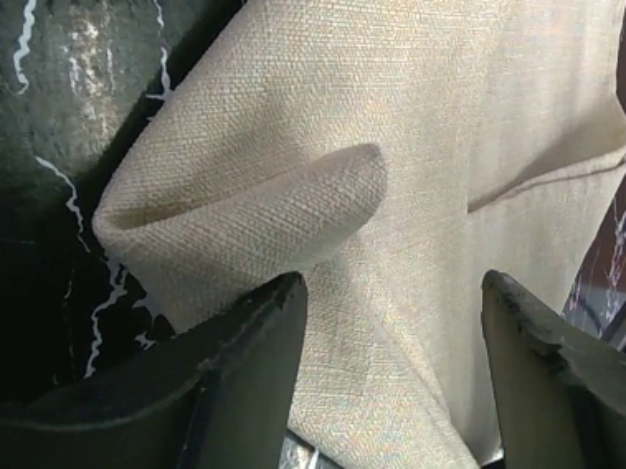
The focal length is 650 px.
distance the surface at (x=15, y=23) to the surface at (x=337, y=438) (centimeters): 12.4
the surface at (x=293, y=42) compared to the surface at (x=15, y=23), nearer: surface at (x=15, y=23)
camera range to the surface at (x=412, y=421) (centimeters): 18.5
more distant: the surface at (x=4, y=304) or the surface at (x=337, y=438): surface at (x=337, y=438)
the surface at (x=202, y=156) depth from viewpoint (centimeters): 12.8
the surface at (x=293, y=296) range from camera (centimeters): 13.6
